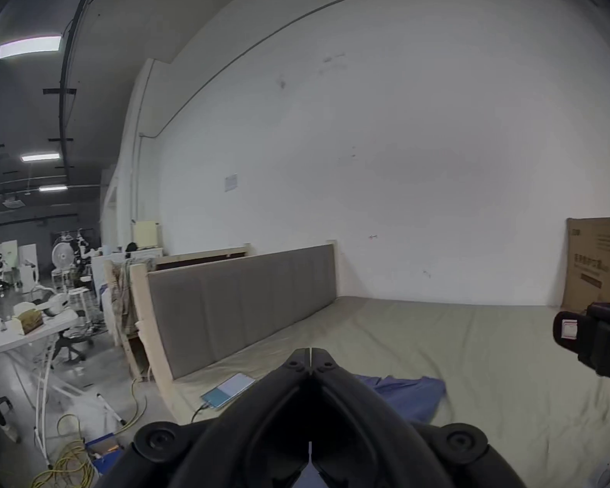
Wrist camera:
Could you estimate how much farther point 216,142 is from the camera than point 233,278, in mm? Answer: 1517mm
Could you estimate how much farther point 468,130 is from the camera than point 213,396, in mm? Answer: 457mm
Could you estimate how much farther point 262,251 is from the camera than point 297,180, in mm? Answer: 271mm
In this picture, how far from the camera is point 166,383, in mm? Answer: 517mm
